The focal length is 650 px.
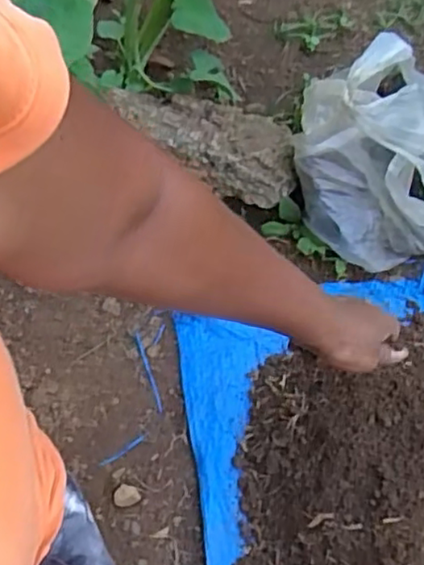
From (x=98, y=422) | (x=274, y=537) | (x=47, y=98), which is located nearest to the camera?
(x=47, y=98)

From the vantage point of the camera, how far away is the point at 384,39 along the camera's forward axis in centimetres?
71.4

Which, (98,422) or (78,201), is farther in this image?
(98,422)

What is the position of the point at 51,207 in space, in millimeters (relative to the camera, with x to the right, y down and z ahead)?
(-62, -29, 256)

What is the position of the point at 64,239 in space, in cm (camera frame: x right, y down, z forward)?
(-6.4, -1.8, 28.3)

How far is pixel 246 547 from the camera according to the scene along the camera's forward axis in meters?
0.69

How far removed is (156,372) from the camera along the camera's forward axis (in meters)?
0.79

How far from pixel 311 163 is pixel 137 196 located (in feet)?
1.60

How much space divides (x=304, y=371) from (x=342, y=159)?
253 mm

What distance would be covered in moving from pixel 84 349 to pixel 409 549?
43.2cm

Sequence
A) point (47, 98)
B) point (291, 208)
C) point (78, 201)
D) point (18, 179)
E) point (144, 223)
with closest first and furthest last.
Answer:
point (47, 98) < point (18, 179) < point (78, 201) < point (144, 223) < point (291, 208)

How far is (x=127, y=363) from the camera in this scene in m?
0.80

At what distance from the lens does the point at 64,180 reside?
25.4 cm

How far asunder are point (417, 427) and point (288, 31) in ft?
2.29

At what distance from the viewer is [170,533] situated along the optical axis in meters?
0.70

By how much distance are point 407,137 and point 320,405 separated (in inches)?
12.04

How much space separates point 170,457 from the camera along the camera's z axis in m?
0.74

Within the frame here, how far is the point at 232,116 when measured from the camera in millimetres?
871

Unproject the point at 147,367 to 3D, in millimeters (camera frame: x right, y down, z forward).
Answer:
(-78, 104, 795)

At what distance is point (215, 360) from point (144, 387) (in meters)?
0.09

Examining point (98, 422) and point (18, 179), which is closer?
point (18, 179)

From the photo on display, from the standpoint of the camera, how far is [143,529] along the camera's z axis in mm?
700
